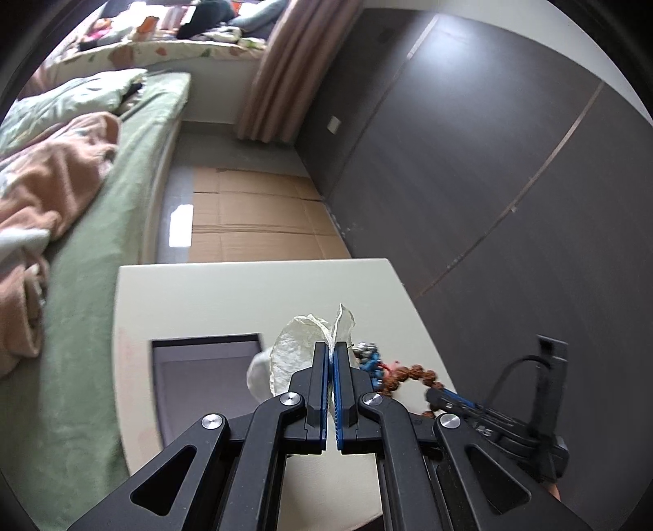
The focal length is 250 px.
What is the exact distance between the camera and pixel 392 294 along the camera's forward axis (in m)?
0.41

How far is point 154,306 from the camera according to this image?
239mm

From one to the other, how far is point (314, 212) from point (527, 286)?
100.8cm

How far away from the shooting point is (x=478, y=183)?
1.942 feet

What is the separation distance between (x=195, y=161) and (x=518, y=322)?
1.56 meters

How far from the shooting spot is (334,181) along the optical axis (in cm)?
122.2

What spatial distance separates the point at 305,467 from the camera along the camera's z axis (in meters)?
0.21

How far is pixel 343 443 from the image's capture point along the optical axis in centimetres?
6.8

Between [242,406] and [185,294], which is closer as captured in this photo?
[242,406]

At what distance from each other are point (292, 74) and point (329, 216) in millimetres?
901

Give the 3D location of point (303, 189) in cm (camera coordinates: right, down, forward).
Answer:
(-13.9, -52.8, 133.1)

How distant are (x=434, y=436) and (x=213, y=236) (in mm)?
982

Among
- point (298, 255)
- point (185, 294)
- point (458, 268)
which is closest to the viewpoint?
point (185, 294)

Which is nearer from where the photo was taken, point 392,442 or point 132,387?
point 392,442

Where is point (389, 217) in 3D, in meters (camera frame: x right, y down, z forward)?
(0.235, -0.253, 0.923)

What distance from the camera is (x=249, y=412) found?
0.22 metres

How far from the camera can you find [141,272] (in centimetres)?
25.1

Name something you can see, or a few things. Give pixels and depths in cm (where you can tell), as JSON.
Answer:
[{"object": "open black box", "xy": [204, 376], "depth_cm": 22.1}, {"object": "brown beads", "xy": [412, 374]}, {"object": "crumpled white plastic bag", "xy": [294, 347]}, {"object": "dark panelled wall", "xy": [490, 163], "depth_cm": 54.7}]
